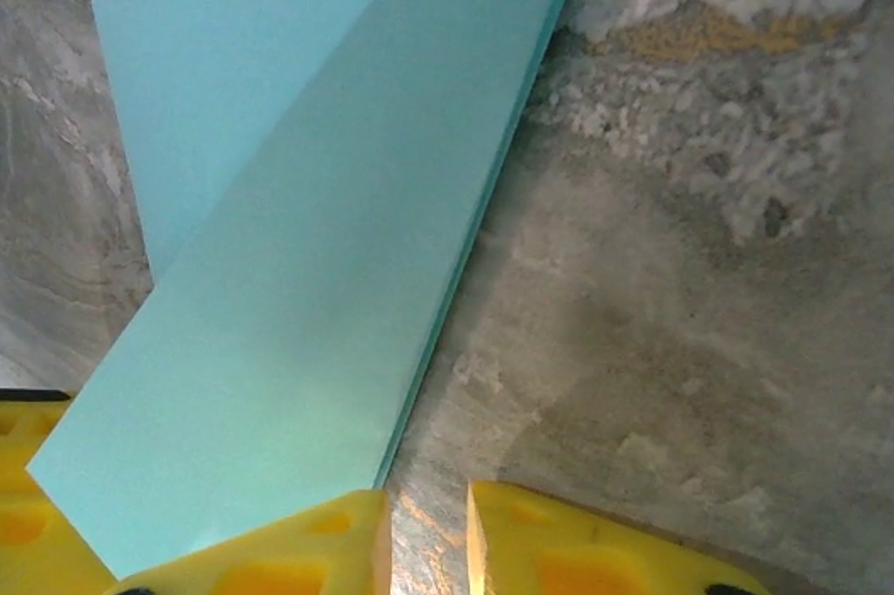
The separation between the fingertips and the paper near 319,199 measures 2 in.
